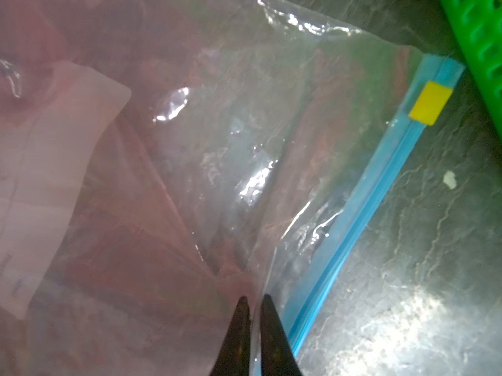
I'm curious how wide the yellow slider is. Round it. Answer in a sentence.

To grasp the yellow slider, the gripper must open about 0.01m.

What's the distance from my viewpoint to the empty zip-top bag? Round it. Answer in a sentence.

The empty zip-top bag is at a depth of 0.11m.

How far does the camera sit from the yellow slider? Round it. Answer in a sentence.

From the lens, the yellow slider is about 0.10m away.

